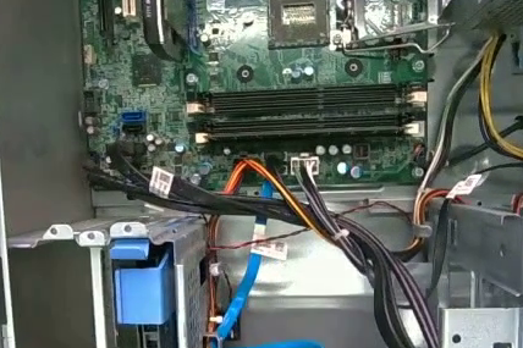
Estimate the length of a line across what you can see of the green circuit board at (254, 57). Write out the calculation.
True span ≈ 24.0 cm
Opposite edges: (84, 57), (424, 57)
Span in pixels = 424 - 84 = 340 px
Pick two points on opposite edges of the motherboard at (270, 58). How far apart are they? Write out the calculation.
True span ≈ 24.2 cm
Opposite edges: (84, 58), (427, 58)
Span in pixels = 427 - 84 = 343 px
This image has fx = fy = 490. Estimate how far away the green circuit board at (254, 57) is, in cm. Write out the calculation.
Distance = focal length · true span / span in pixels = 490 · 24.0 / 340 = 34.6 cm
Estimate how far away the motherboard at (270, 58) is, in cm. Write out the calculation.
Distance = focal length · true span / span in pixels = 490 · 24.2 / 343 = 34.6 cm
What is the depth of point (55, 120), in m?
0.311
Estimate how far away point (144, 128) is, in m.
0.355
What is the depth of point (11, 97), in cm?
25.6
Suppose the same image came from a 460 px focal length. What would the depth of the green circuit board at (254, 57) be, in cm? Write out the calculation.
Distance = focal length · true span / span in pixels = 460 · 24.0 / 340 = 32.5 cm
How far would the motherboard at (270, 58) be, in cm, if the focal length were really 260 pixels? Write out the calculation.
Distance = focal length · true span / span in pixels = 260 · 24.2 / 343 = 18.3 cm
